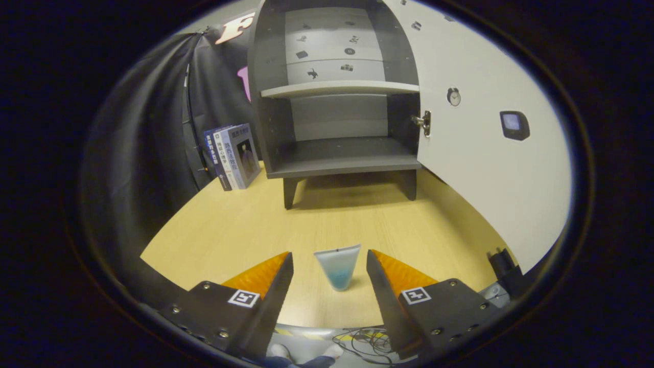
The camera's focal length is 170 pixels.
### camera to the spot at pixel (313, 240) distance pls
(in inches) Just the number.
12.4

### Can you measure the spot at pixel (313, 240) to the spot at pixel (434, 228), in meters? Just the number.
0.259

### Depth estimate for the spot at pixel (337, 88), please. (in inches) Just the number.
11.5

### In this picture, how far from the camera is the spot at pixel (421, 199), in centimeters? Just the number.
40.4

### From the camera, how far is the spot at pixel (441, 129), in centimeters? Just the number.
22.6

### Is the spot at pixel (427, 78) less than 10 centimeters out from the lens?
No

